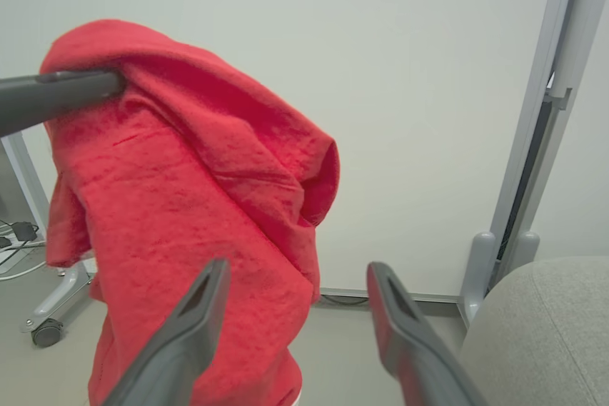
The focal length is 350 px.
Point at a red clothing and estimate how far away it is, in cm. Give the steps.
Position in the image: (197, 167)
Edges: (48, 234), (314, 225)
Size in the image = sqrt((314 - 48)^2 + (234 - 225)^2) = 266 px
True size ≈ 11.4 cm
Depth = focal length * true size / size in the image = 350 * 11.4 / 266 = 15.0 cm
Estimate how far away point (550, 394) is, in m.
0.29
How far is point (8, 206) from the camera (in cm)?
140.1
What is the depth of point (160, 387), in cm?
6.7
